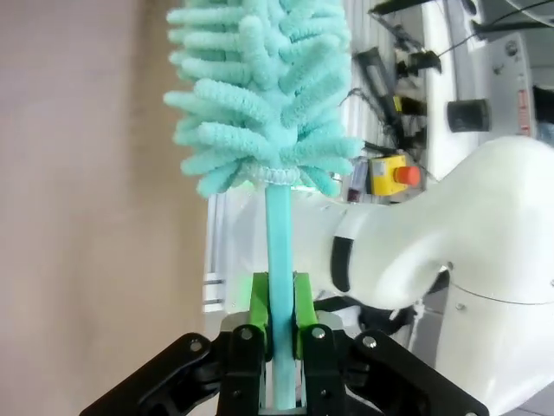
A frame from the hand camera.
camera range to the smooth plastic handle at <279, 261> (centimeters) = 12.3
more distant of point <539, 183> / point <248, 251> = point <248, 251>
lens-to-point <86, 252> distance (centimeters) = 20.8
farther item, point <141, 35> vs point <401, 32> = point <401, 32>
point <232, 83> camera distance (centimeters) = 10.0
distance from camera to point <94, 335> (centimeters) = 21.3
